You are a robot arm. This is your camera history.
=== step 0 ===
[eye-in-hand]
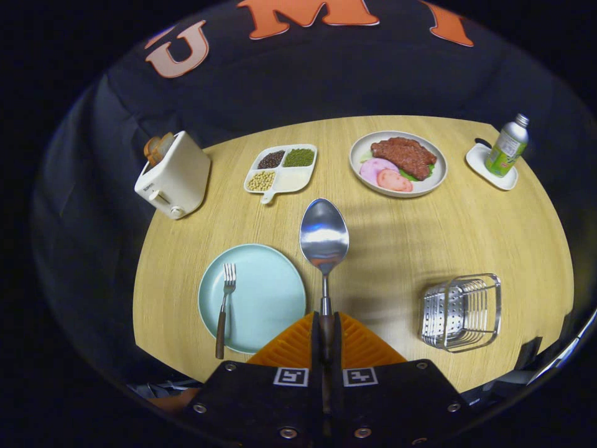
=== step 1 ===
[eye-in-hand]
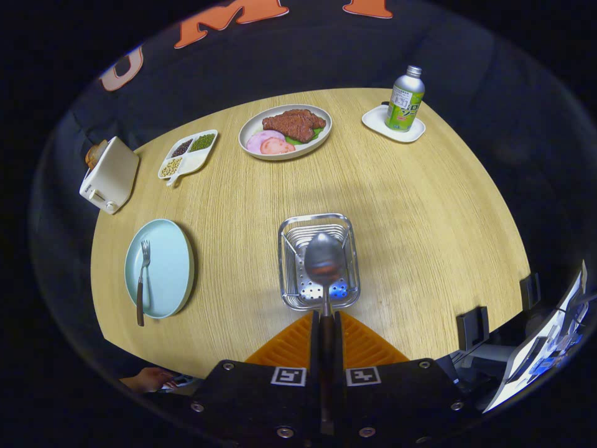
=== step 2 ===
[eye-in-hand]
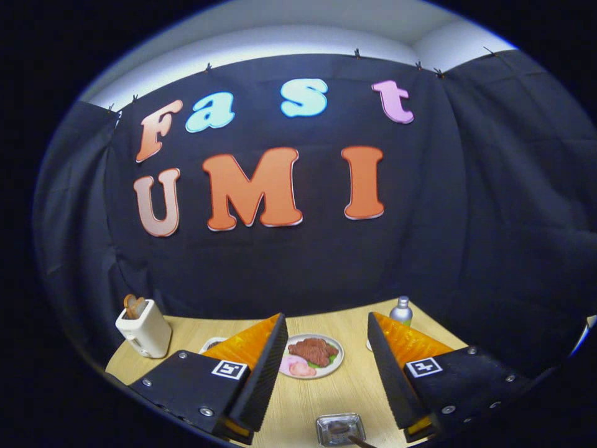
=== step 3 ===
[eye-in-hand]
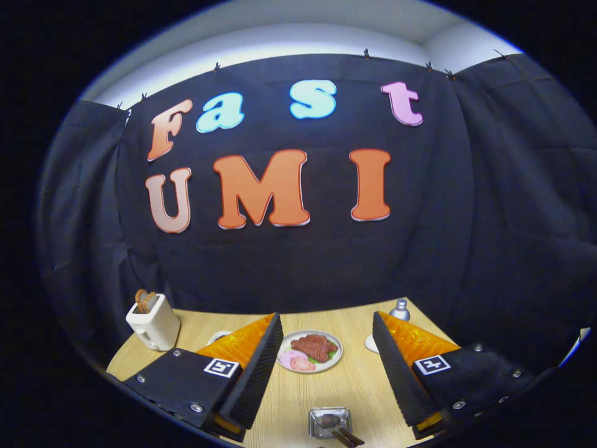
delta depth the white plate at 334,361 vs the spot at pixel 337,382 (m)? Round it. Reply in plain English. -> It's 0.07 meters deeper.
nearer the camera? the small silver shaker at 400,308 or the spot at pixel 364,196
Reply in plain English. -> The small silver shaker at 400,308 is nearer the lens.
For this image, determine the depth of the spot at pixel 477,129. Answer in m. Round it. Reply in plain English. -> It's about 0.49 meters away.
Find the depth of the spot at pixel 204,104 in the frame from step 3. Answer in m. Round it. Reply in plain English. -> Roughly 0.74 meters.
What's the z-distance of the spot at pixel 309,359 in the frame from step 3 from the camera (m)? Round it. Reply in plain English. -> 0.46 meters from the camera.
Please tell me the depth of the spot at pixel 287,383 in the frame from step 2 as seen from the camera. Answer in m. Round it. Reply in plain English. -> 0.36 meters, roughly.
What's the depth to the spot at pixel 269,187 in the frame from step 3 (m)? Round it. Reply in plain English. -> Its depth is about 0.78 meters.
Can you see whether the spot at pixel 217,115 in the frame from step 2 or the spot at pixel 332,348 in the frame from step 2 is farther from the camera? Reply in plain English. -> The spot at pixel 217,115 in the frame from step 2 is deeper.
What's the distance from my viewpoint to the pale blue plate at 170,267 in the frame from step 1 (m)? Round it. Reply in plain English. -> Roughly 0.33 meters from the viewpoint.
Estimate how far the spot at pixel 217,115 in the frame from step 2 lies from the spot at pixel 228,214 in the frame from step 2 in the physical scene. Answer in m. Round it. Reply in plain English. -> Around 0.50 meters.
